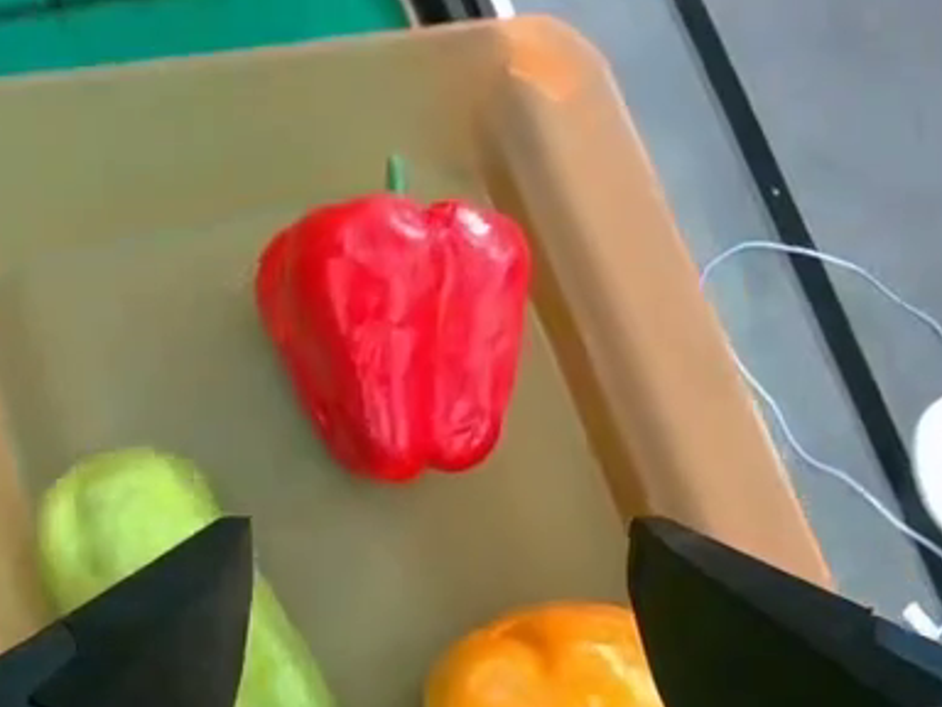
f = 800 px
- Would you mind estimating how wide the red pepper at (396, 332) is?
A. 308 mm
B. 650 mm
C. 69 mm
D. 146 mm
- C
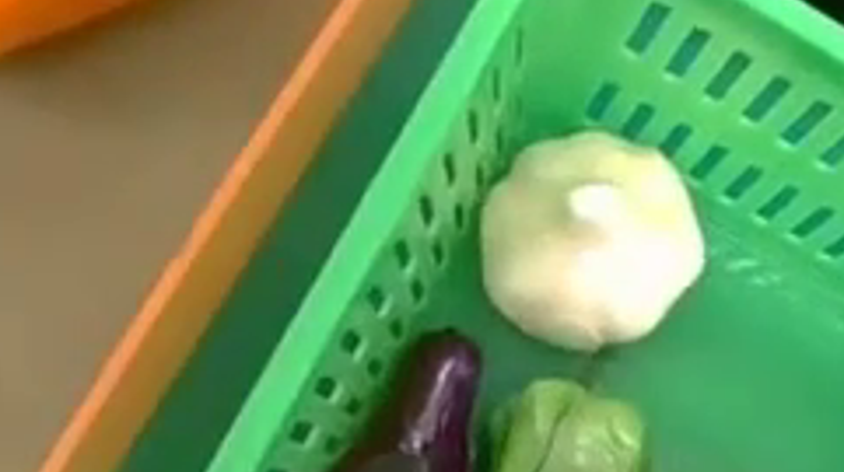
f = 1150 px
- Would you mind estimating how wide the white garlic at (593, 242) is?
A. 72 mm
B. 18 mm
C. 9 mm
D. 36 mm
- D
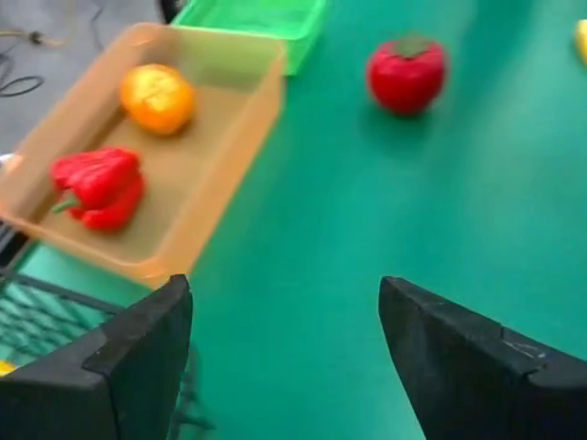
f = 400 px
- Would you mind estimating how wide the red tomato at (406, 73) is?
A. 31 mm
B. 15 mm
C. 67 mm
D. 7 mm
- C
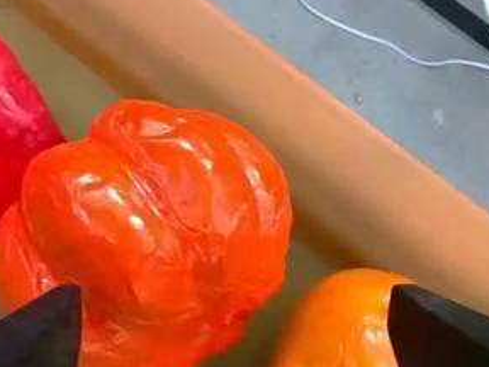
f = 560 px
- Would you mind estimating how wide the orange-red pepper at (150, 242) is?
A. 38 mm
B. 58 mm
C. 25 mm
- B
